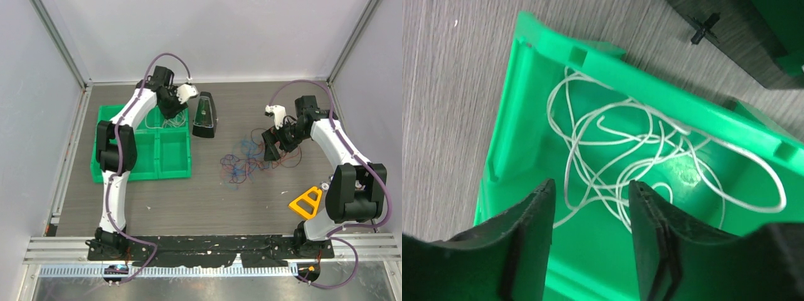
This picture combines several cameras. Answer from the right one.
- How far is the green tray seen at [687, 100] from where the picture was taken (cm)?
- Maybe 10.5 cm.
- Tell me how far into the scene the point at [537, 89] sits, measured from the camera. (in cm)
- Close to 16.9 cm.
- Between the green bin seen at [508, 106] and the point at [677, 174], what's the distance (cm)?
- They're about 12.5 cm apart.
